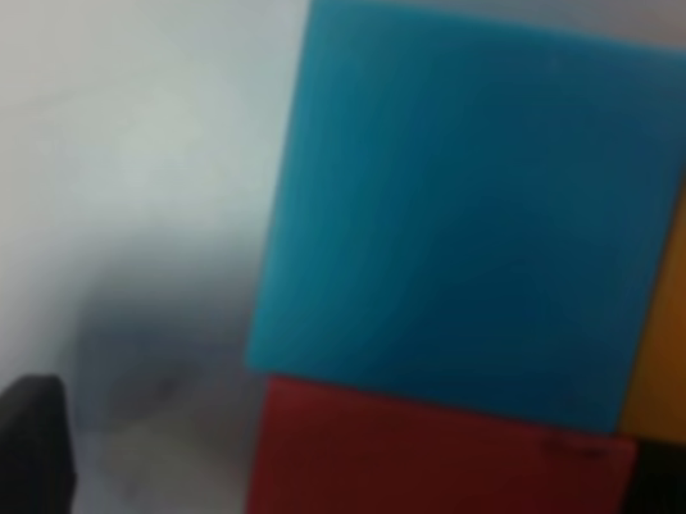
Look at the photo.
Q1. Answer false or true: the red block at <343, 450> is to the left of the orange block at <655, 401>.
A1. true

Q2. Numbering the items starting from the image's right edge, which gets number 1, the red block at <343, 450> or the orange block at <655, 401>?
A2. the orange block

